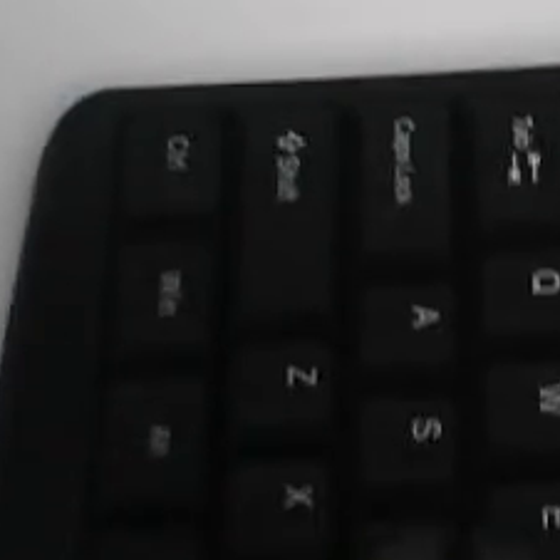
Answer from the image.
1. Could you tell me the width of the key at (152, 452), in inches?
0.6
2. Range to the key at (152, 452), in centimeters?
18.2
